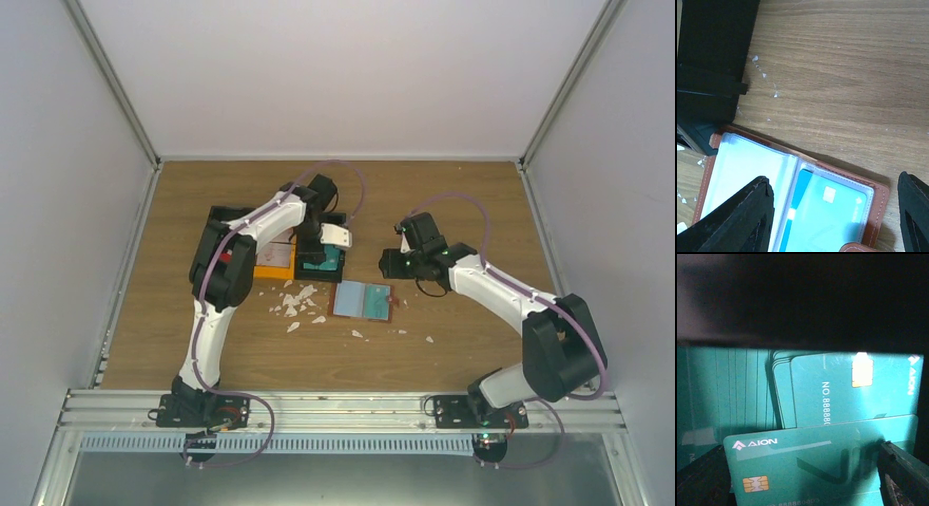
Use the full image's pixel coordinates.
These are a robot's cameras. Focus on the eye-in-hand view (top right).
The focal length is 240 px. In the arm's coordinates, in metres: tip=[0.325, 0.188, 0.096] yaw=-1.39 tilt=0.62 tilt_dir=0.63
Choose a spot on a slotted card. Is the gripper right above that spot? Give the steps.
Slotted card: pixel (827, 209)
Where the gripper would land: (870, 161)
Gap right in the image ≈ -0.030 m
Gap up in the image ≈ -0.034 m
Image right, in the arm's axes = (cos(yaw), sin(yaw)) = (cos(-1.39), sin(-1.39)) = (0.180, -0.984)
Image up, in the arm's axes = (-sin(yaw), cos(yaw)) = (0.984, 0.180)
Move = gap right × image right + gap up × image up = -0.030 × (0.180, -0.984) + (-0.034) × (0.984, 0.180) = (-0.039, 0.023) m
Goal = tip + move = (0.325, 0.188) + (-0.039, 0.023) = (0.286, 0.211) m
Length of the move = √((-0.039)² + 0.023²) = 0.045 m
Lined up (within 0.02 m)? 0.045 ≥ 0.02, so no
